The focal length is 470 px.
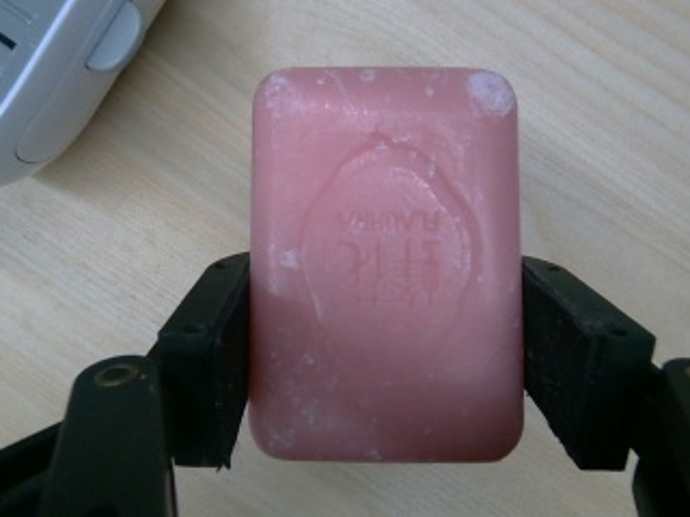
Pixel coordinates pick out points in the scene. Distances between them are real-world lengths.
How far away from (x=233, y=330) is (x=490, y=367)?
0.046 metres

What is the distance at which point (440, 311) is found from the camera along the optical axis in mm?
84

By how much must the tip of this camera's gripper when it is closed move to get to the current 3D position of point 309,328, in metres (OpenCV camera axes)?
(-0.014, 0.006, -0.028)

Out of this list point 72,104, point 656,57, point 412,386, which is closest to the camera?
point 412,386

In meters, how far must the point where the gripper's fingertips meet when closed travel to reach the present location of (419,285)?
0.029

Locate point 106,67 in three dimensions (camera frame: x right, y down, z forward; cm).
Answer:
(-5.9, -4.8, 11.5)

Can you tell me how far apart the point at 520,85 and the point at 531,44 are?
1.4cm

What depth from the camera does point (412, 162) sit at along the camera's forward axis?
84mm

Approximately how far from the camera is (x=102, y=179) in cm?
16.6

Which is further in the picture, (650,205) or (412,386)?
(650,205)

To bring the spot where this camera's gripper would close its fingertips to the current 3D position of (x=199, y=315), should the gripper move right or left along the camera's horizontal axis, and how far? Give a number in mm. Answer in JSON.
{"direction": "left", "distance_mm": 31}

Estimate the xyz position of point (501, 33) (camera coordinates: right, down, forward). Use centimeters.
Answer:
(5.4, -7.8, 16.2)

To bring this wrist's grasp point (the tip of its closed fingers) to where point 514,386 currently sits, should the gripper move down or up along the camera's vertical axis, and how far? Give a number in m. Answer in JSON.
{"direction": "down", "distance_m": 0.017}

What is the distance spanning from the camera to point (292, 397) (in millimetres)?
85

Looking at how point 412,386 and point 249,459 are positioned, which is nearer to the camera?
point 412,386

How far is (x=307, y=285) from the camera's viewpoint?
8.5cm

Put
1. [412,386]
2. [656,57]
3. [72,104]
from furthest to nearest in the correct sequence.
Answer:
[656,57], [72,104], [412,386]

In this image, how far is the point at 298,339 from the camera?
0.085 metres

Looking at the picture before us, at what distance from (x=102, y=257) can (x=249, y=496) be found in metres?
0.101

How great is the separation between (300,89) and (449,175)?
0.031 metres

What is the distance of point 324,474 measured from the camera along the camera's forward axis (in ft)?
0.551

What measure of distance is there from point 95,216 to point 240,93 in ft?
0.223

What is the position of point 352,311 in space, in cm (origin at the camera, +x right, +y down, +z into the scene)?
(0.1, 0.9, 8.4)

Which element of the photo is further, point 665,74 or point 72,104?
point 665,74

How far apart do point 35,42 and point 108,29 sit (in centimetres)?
1.7

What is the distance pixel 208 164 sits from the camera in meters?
0.166

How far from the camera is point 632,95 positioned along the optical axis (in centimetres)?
16.2
